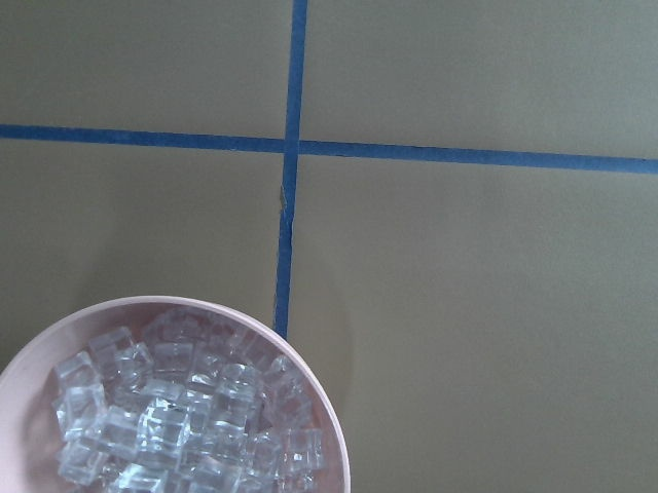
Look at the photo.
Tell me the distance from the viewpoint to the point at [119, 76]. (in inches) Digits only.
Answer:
13.4
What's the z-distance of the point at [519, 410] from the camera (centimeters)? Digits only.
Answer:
34.4
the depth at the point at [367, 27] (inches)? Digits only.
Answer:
13.2
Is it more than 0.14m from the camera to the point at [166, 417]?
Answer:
yes
